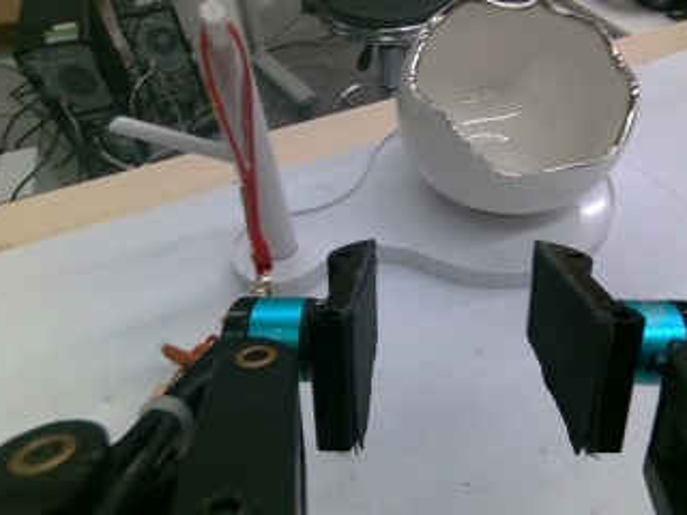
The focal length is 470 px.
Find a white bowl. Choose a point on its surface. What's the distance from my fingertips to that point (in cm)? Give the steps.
Where the fingertips would meet: pixel (449, 288), depth ≈ 11.4 cm
White bowl: pixel (518, 89), depth ≈ 31.8 cm
Ahead = object depth − fingertip depth = 31.8 − 11.4 = 20.4 cm
Right of the fingertips ≈ 6.4 cm
Down from the fingertips ≈ -12.3 cm
Total distance = √(ahead² + right² + down²) = √(20.4² + 6.4² + (-12.3)²) = 24.7 cm
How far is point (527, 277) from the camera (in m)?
0.269
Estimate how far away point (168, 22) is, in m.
1.293
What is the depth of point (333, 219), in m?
0.291
